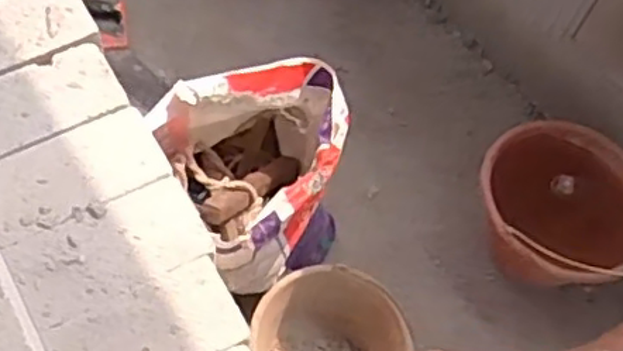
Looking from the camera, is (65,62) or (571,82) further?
(571,82)

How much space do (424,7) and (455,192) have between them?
1.450ft

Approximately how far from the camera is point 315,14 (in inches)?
67.67

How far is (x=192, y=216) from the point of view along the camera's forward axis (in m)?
0.838

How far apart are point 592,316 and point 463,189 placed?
328 mm

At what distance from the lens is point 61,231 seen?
2.664 feet

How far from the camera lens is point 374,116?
1.636 metres

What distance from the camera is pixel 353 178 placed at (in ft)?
5.131

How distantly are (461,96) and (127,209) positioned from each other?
100.6 centimetres

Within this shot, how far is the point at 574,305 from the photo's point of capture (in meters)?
1.458

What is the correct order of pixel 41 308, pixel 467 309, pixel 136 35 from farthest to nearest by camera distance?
pixel 136 35
pixel 467 309
pixel 41 308

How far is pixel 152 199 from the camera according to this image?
841mm

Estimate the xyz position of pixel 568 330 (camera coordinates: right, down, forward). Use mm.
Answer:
(446, 270, 1432)

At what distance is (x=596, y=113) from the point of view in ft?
4.921

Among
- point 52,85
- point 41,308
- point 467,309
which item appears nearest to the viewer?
point 41,308

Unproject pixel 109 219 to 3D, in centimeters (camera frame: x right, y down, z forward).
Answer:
(-20.8, 4.5, 82.5)

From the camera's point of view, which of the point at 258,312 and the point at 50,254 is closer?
the point at 50,254

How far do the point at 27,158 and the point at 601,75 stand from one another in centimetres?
102.4

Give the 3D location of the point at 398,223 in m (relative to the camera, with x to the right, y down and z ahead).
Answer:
(0.162, 0.090, 1.532)

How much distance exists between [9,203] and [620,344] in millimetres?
619

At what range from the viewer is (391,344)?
1.393 metres

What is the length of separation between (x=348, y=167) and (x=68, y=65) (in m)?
0.751

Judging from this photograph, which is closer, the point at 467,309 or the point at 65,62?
the point at 65,62
